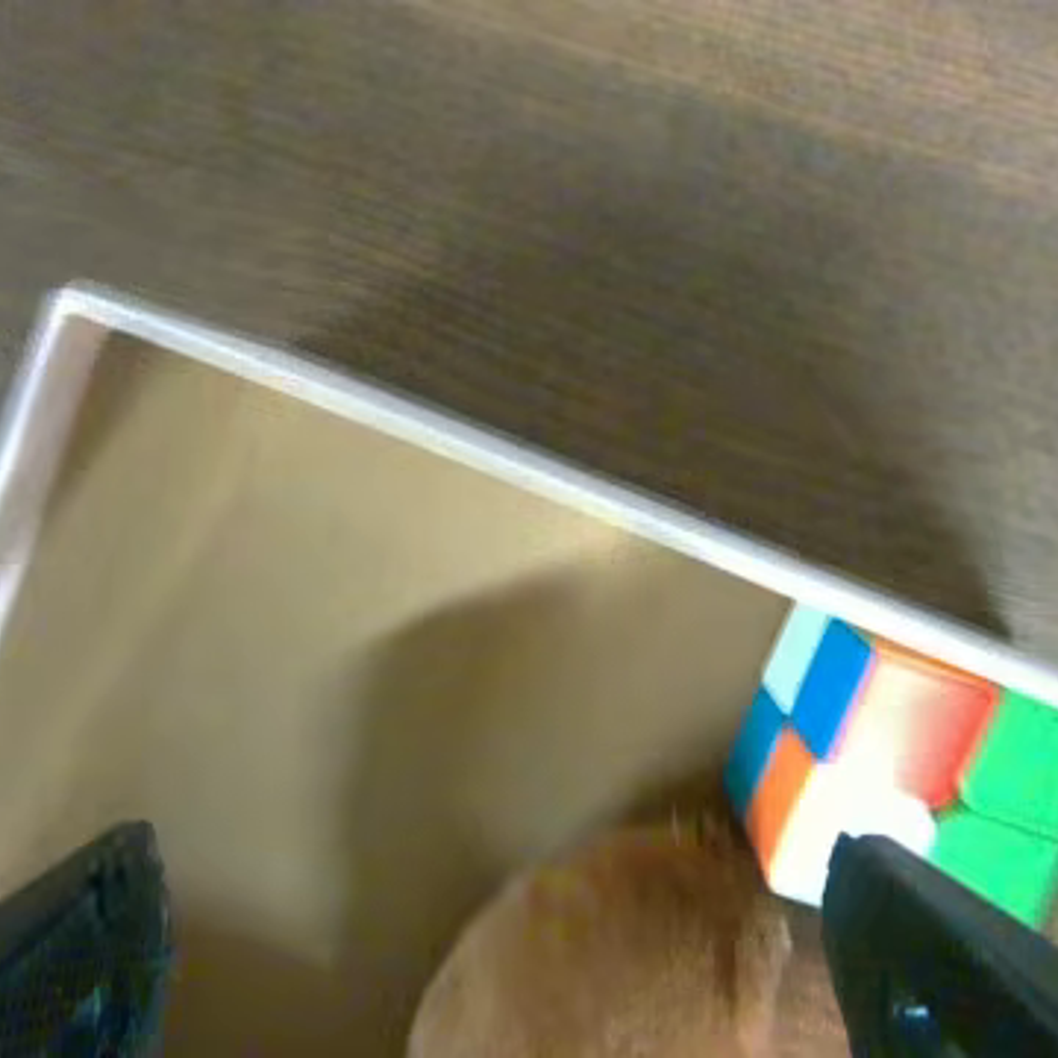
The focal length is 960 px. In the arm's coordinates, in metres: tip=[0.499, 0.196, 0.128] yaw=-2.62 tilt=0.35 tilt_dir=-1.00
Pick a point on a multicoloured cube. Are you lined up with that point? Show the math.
Multicoloured cube: pixel (891, 747)
Spot straight below the gripper: (521, 627)
Offset right in the image ≈ 0.067 m
Offset up in the image ≈ -0.011 m
Image right, in the arm's axes = (cos(yaw), sin(yaw)) = (cos(-2.62), sin(-2.62)) = (-0.867, -0.498)
Image up, in the arm's axes = (-sin(yaw), cos(yaw)) = (0.498, -0.867)
Move = offset right · image right + offset up · image up = 0.067 · (-0.867, -0.498) + (-0.011) · (0.498, -0.867) = (-0.064, -0.024) m
Goal = tip + move = (0.499, 0.196) + (-0.064, -0.024) = (0.435, 0.172) m
Length of the move = √((-0.064)² + (-0.024)²) = 0.068 m
Lined up (within 0.02 m)? 0.068 ≥ 0.02, so no
